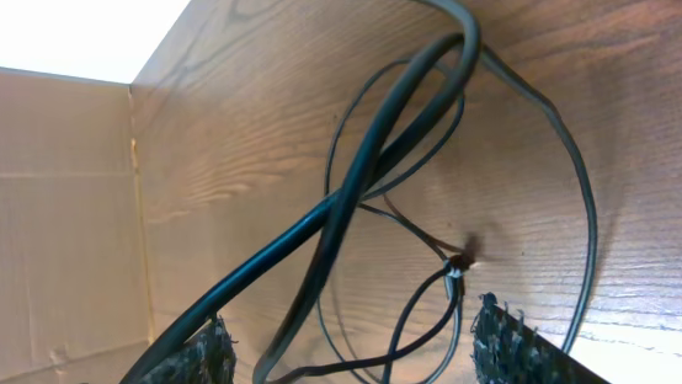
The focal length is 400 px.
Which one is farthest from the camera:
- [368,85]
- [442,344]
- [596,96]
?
[368,85]

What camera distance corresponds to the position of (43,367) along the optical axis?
76.3cm

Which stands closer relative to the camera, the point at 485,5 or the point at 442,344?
the point at 485,5

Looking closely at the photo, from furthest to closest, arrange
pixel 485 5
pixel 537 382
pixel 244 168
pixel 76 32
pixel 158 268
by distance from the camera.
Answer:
1. pixel 158 268
2. pixel 76 32
3. pixel 244 168
4. pixel 485 5
5. pixel 537 382

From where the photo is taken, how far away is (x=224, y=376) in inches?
3.39

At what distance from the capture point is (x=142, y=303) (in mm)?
901

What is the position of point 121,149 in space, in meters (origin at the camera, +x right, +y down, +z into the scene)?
(-0.508, -0.098, 0.922)

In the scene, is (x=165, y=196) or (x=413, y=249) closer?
(x=413, y=249)

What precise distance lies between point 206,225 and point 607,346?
0.572 meters

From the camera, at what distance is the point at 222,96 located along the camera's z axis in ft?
1.967

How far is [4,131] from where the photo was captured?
0.788 m

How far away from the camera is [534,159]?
266mm

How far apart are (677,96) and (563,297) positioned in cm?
13.2

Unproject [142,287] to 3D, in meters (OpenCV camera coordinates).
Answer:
(-0.454, 0.219, 0.905)

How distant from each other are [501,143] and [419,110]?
0.253ft

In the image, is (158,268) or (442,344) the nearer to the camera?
(442,344)

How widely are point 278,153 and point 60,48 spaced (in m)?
0.595

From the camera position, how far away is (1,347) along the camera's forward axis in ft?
2.392

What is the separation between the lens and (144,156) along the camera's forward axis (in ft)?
2.901

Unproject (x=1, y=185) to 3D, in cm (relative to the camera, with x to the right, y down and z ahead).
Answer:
(-66.1, -1.3, 77.2)

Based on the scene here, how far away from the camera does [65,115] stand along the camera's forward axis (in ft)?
2.822

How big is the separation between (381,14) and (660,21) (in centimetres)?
21.1
